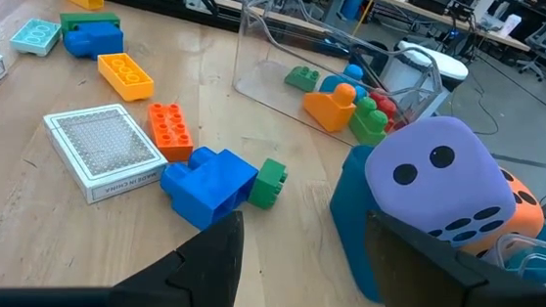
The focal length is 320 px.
How far ahead, along the approach direction, is the purple die at (439, 187) from the gripper fingers, in centimetres? about 9.3 centimetres
Looking at the image, how far left or right of the fingertips is the blue brick at (206, 186), in centimetres? 6.2 centimetres to the left
Is the fingertip distance to the blue box at (34, 39) shorter than 22 centimetres? Return a boolean. false
Can you see if the small green brick at (272, 175) is left of the fingertips? Return a boolean. true
Camera view: the purple die at (439, 187) left or right of the gripper? right
Is the small green brick at (272, 175) beyond where the jaws end up after a 35 centimetres advance along their pointing direction? Return a boolean. false
